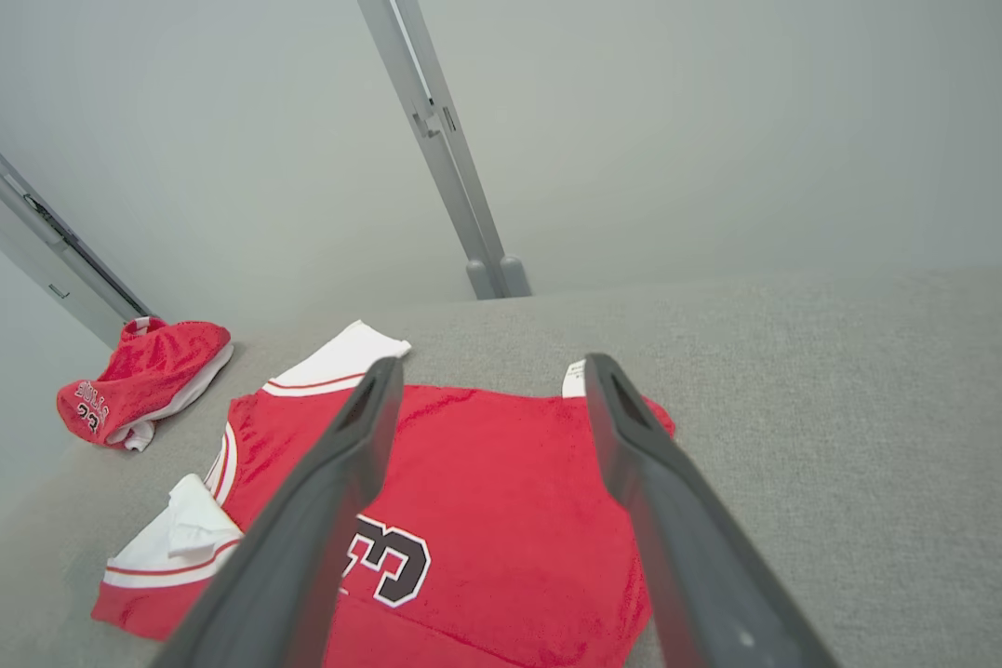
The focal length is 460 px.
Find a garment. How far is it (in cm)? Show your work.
Pixel: (167, 359)
Edge pixels: (83, 438), (201, 322)
Size in pixels = √((201 - 83)² + (438 - 322)²) = 165 px
Actual size ≈ 19.6 cm
Distance from the camera = focal length × actual size / size in pixels = 460 × 19.6 / 165 = 54.6 cm
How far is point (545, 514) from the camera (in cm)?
30.1
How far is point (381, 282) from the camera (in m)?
0.957
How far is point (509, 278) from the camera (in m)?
0.852
